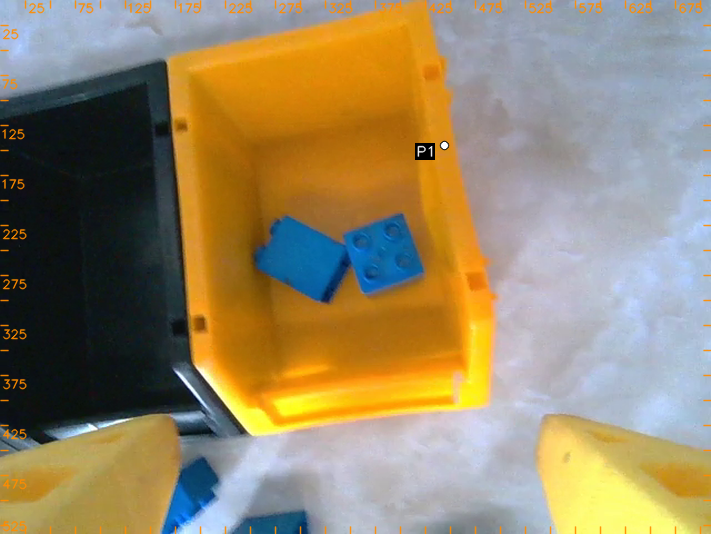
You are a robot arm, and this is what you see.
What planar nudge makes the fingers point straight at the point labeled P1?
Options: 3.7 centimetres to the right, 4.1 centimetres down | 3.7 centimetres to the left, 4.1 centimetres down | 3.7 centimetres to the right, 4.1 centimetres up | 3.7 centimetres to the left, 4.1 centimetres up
3.7 centimetres to the right, 4.1 centimetres up
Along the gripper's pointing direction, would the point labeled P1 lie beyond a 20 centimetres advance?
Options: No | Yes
No
